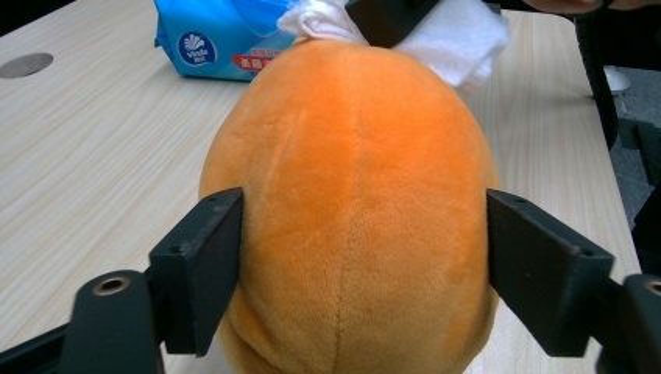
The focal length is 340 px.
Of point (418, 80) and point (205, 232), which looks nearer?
point (205, 232)

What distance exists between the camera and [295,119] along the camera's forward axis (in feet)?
0.270

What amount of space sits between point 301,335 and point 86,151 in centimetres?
25.6

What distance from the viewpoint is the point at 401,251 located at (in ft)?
0.238

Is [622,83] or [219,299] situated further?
[622,83]

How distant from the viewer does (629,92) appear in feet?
4.197

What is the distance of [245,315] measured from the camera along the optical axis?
8.0 centimetres

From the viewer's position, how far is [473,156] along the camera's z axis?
87mm

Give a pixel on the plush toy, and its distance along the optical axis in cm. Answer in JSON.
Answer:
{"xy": [359, 156], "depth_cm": 7.6}

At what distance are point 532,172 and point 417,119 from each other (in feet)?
0.581

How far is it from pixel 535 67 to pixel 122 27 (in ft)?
1.435

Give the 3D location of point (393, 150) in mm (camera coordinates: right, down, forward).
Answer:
(14, -8, 78)

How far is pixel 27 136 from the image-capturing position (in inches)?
10.39

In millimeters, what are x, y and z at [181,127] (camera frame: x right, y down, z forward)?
(-117, -47, 264)

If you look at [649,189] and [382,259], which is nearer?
[382,259]

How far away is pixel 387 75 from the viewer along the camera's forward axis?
0.087 m

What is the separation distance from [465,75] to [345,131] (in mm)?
80

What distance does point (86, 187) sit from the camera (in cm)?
22.6
